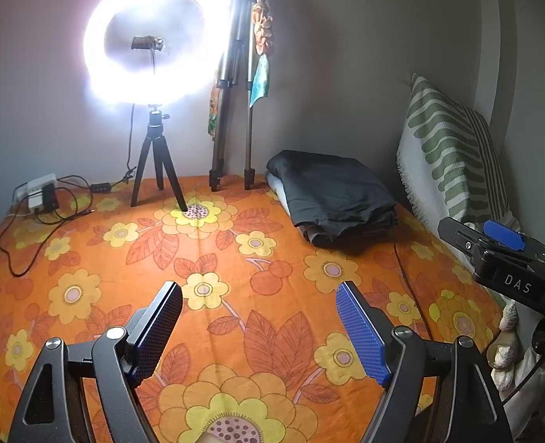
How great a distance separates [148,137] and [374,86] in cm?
58.6

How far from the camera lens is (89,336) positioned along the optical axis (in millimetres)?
191

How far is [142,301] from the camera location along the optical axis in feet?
0.84

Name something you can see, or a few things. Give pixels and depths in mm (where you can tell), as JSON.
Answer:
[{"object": "folded tall tripod", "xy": [222, 117], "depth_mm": 443}, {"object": "orange flowered bedsheet", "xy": [225, 273], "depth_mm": 322}, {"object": "small tripod", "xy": [159, 162]}]

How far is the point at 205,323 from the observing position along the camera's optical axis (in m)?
0.25

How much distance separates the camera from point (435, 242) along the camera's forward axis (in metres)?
0.47

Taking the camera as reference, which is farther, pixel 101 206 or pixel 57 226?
pixel 101 206

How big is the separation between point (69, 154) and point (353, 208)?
25.10 inches

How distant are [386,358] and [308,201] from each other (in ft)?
1.16

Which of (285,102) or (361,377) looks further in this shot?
(285,102)

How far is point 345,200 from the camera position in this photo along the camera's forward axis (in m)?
0.43

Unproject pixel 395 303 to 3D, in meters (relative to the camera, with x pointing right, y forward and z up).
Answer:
(0.187, 0.309, -0.123)

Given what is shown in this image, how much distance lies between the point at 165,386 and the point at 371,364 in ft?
0.68

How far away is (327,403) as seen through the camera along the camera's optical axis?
0.604 ft

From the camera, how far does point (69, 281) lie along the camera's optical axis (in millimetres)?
241

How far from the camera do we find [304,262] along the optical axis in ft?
1.19

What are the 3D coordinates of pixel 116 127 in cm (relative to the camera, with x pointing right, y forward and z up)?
(-34.2, 41.4, 20.8)

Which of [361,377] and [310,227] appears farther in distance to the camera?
[310,227]
